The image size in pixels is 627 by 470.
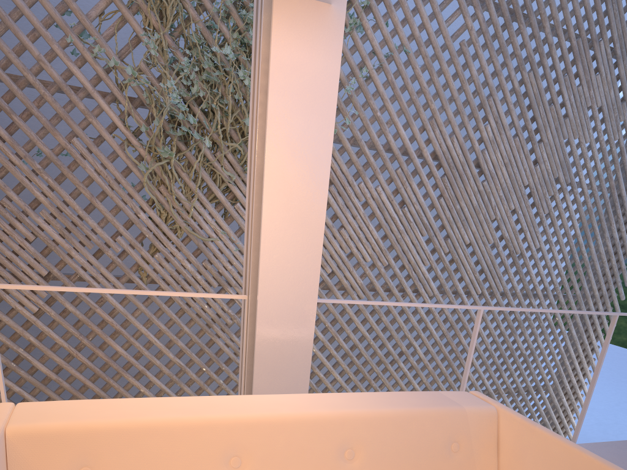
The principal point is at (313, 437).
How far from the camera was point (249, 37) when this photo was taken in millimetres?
2257

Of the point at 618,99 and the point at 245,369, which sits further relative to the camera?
the point at 618,99

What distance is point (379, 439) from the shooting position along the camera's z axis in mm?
984

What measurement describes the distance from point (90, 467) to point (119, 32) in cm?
364

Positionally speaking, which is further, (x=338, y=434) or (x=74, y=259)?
(x=74, y=259)

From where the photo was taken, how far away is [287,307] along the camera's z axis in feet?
3.97

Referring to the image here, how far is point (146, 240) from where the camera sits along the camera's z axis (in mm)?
3723

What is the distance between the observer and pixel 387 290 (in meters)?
3.28

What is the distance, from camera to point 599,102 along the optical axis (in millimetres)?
3294

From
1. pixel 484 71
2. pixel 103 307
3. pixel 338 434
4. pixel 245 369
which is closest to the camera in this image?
pixel 338 434

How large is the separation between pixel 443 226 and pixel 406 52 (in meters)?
0.93

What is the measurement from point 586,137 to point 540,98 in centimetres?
52

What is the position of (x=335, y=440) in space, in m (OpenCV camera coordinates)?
(0.04, 0.01, 0.95)

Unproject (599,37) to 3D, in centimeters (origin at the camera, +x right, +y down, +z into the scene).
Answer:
(180, -252, 317)

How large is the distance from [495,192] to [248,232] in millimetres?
2603

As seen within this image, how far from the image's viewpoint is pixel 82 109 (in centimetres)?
213

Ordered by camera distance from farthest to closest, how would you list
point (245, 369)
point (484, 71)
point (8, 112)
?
point (484, 71) → point (8, 112) → point (245, 369)

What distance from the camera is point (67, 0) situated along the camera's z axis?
1.98 m

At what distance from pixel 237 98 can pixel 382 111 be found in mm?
878

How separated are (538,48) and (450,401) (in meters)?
3.08

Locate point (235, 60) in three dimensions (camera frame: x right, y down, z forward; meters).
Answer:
(-0.36, -1.73, 2.31)

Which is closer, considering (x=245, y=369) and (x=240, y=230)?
(x=245, y=369)

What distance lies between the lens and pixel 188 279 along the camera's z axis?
2603 mm
